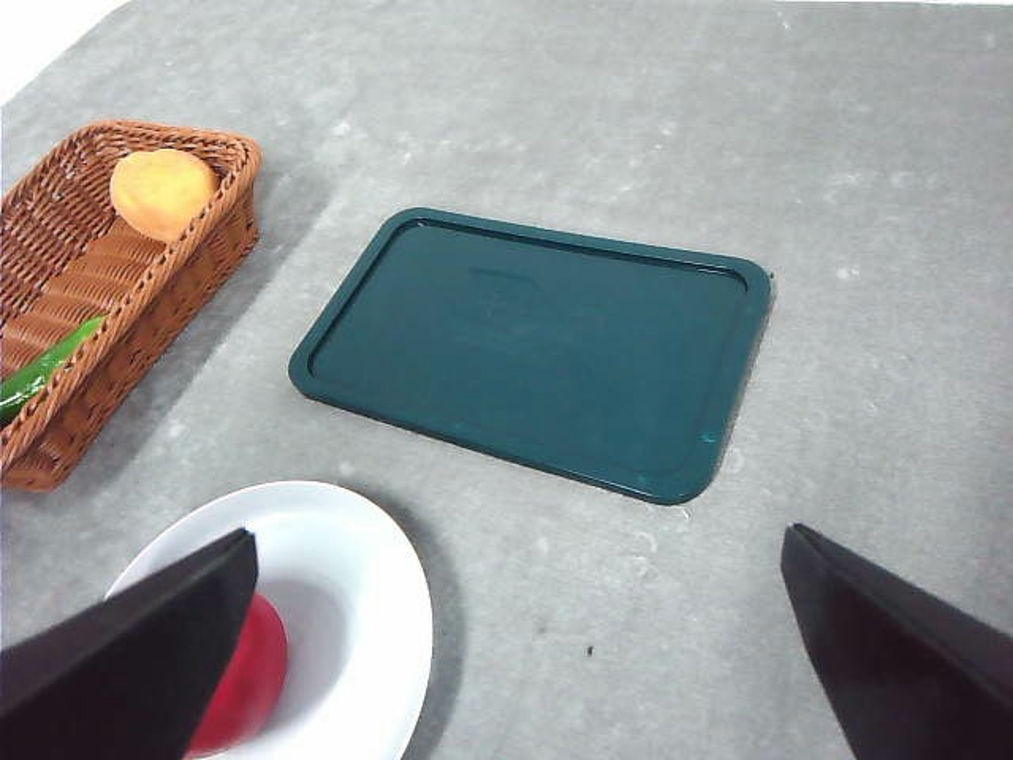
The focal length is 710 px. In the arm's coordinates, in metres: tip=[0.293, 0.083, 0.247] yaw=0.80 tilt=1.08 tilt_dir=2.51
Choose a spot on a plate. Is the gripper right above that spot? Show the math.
Plate: at (356, 588)
Spot straight below the gripper: below the picture
Offset right in the picture ≈ -0.133 m
Offset up in the picture ≈ 0.090 m
Picture right, in the arm's axes = (cos(yaw), sin(yaw)) = (cos(0.80), sin(0.80)) = (0.697, 0.717)
Picture up, in the arm's axes = (-sin(yaw), cos(yaw)) = (-0.717, 0.697)
Move = offset right * picture right + offset up * picture up = -0.133 * (0.697, 0.717) + 0.090 * (-0.717, 0.697) = (-0.157, -0.033) m
New position = tip + move = (0.293, 0.083) + (-0.157, -0.033) = (0.136, 0.050) m
Distance to move = sqrt((-0.157)^2 + (-0.033)^2) = 0.160 m
Lined up (within 0.02 m)? 0.160 >= 0.02, so no
